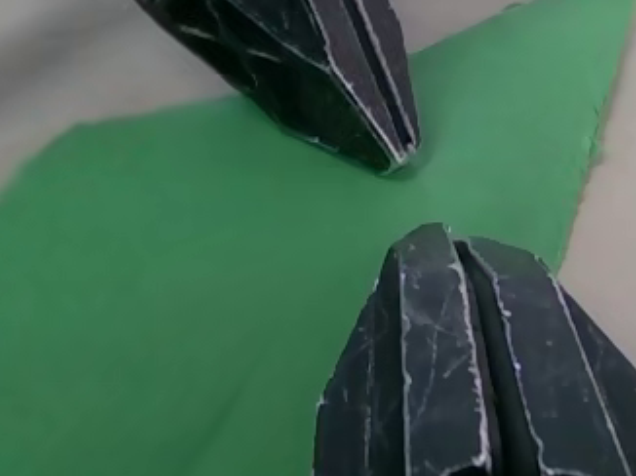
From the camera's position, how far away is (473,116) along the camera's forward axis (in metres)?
0.121

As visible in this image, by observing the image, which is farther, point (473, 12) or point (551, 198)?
point (473, 12)

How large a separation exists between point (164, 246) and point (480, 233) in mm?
45

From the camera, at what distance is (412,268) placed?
0.080m

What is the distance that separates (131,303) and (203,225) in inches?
0.57

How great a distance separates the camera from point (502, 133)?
0.119 m

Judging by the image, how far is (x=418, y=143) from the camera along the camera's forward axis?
0.116 m

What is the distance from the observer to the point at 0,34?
14.0 centimetres

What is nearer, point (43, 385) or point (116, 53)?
point (43, 385)

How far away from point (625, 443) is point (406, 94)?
0.213 feet

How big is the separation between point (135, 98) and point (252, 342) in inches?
2.04

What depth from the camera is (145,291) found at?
4.18 inches

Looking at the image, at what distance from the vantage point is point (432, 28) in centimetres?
13.4

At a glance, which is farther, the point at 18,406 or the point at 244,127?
the point at 244,127

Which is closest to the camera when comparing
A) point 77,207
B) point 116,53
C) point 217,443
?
point 217,443

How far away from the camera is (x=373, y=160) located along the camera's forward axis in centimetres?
11.5

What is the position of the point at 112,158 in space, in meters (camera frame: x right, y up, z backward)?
(-0.032, 0.013, -0.124)

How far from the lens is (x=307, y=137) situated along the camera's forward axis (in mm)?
120

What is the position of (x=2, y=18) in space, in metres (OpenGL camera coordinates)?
(-0.057, 0.040, -0.142)

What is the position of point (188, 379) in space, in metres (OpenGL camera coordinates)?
(-0.016, -0.017, -0.098)

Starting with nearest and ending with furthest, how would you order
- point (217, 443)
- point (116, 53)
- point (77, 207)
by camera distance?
point (217, 443) < point (77, 207) < point (116, 53)

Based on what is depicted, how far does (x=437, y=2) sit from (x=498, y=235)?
5.1 centimetres

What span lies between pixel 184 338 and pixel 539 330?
4.9 centimetres
